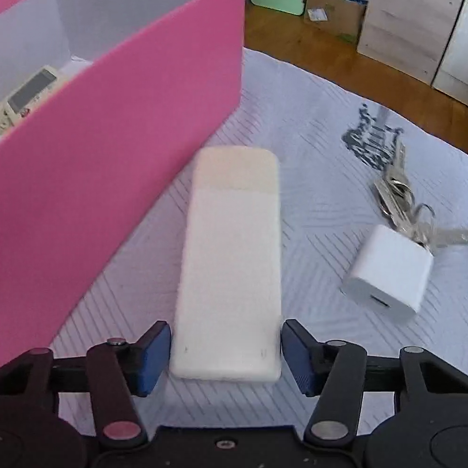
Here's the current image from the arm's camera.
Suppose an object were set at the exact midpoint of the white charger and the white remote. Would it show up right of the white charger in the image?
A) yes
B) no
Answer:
B) no
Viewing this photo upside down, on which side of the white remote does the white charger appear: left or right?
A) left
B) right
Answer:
A) left
